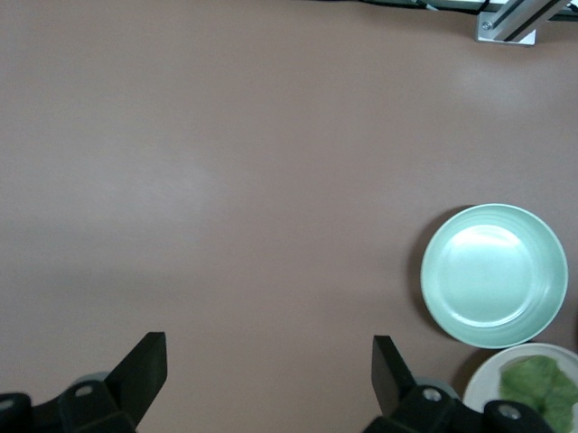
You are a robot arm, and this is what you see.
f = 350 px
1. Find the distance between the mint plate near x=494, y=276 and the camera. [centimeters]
49.1
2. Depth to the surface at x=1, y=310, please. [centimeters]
50.5
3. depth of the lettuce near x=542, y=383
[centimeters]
47.4
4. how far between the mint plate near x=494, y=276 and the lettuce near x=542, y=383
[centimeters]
15.5
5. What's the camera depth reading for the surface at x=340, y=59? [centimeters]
50.1
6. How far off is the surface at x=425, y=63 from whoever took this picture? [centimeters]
49.9
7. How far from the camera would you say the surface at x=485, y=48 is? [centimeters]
49.9
